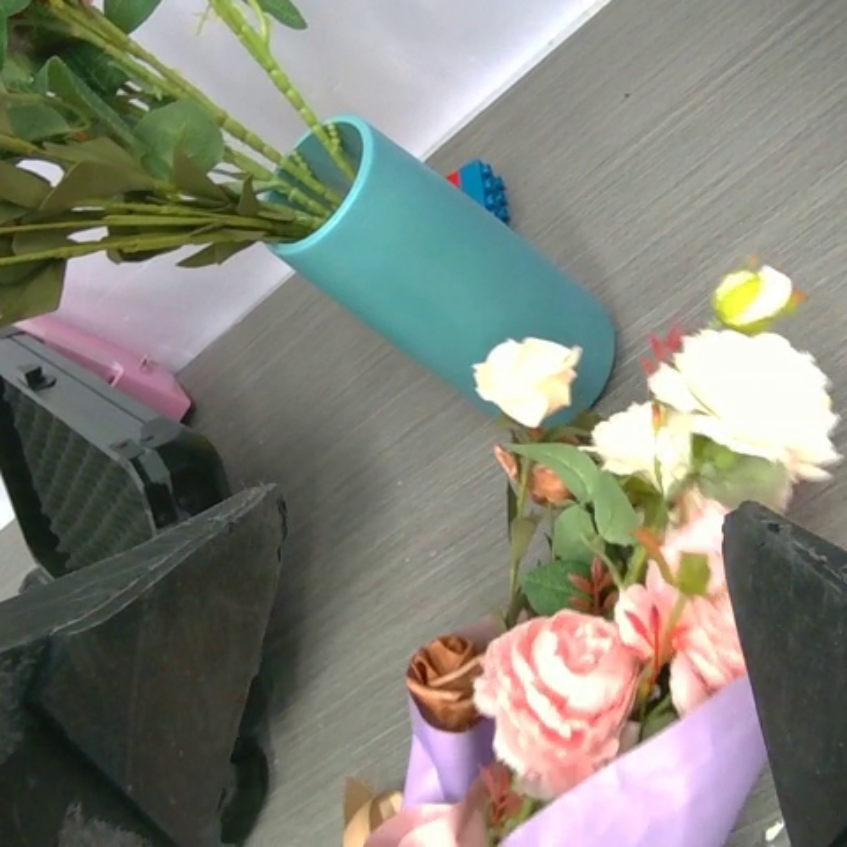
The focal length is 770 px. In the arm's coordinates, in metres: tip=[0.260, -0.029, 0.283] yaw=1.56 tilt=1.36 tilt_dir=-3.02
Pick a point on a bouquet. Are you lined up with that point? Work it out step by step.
Bouquet: pixel (76, 159)
Going straight down, the gripper lands at: (821, 671)
Gap right in the picture ~ -0.146 m
Gap up in the picture ~ 0.139 m
Picture right, in the arm's axes = (cos(yaw), sin(yaw)) = (cos(1.56), sin(1.56)) = (0.011, 1.000)
Picture up, in the arm's axes = (-sin(yaw), cos(yaw)) = (-1.000, 0.011)
Move = gap right * picture right + gap up * picture up = -0.146 * (0.011, 1.000) + 0.139 * (-1.000, 0.011) = (-0.141, -0.144) m
New position = tip + move = (0.260, -0.029) + (-0.141, -0.144) = (0.119, -0.173) m
Distance to move = sqrt((-0.141)**2 + (-0.144)**2) = 0.202 m
Lined up (within 0.02 m)? 0.202 >= 0.02, so no
